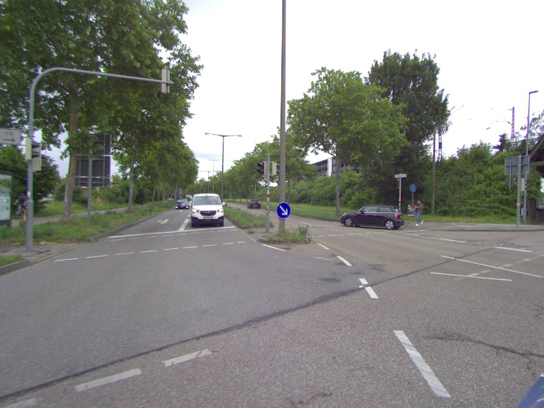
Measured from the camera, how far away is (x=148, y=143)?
103 ft

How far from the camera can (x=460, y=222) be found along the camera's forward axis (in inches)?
1027

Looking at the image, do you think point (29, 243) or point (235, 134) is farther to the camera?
point (235, 134)

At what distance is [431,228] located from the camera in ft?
74.4

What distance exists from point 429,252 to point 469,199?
78.3 ft

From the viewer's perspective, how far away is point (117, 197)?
56.3 m

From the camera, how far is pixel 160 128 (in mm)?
28009

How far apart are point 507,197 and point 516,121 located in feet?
79.6

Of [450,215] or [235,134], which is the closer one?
[450,215]

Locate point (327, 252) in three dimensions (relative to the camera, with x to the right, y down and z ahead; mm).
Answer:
(1627, 1371, 10476)

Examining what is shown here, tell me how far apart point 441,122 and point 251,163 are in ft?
112

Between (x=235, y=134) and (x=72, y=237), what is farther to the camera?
(x=235, y=134)

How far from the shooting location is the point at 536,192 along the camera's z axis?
30.5 meters

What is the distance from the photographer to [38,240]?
11875 millimetres

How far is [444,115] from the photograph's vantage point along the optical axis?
3902 centimetres

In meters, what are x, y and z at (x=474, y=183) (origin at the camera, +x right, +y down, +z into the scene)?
(19.35, -1.90, 34.23)

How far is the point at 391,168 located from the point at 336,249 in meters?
28.1

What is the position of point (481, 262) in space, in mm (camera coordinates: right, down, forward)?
(5499, 1461, 9446)

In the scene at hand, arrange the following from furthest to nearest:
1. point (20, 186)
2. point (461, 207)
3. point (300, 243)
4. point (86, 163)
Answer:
point (461, 207) → point (20, 186) → point (86, 163) → point (300, 243)

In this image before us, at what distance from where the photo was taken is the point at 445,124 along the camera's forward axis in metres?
34.9

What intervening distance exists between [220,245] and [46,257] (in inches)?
192

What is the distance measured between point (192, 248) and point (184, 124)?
68.0 feet

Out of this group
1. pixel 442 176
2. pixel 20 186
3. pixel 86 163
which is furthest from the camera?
pixel 442 176
